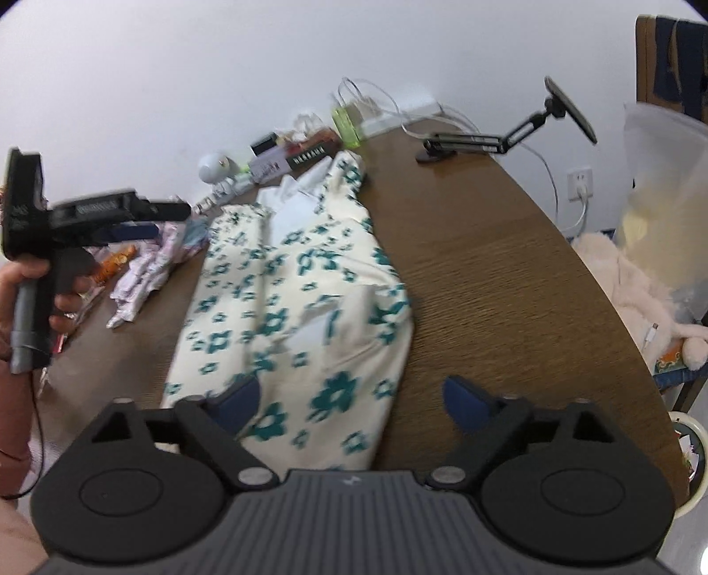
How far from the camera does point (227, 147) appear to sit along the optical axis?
739 mm

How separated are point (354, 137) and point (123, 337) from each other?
1.870 ft

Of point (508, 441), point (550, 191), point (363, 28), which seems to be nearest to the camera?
point (508, 441)

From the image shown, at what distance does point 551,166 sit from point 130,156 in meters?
1.176

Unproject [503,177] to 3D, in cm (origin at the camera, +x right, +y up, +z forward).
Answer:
(15.4, 12.9, 30.1)

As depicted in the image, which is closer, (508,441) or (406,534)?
(406,534)

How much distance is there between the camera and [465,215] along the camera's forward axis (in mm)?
275

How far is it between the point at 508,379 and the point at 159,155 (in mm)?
983

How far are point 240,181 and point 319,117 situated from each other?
24.8 cm

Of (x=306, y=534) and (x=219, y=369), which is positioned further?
(x=219, y=369)

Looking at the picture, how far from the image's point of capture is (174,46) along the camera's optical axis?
0.537 meters

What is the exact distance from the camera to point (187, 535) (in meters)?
0.035

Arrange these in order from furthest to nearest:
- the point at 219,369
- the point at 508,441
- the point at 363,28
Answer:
the point at 363,28
the point at 219,369
the point at 508,441

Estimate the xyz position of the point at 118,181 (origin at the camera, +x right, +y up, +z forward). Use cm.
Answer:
(-75.8, 38.2, 79.8)

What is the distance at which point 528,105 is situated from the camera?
58.9 cm

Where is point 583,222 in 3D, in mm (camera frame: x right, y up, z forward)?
(651, 224, 757)

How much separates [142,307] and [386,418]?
1.611ft

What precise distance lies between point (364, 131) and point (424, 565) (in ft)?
2.370

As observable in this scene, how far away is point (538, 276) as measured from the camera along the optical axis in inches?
7.47

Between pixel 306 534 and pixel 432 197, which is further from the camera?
pixel 432 197

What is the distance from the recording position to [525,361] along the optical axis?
0.154m

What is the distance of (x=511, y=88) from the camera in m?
0.570

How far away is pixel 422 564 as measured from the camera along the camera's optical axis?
0.034 m
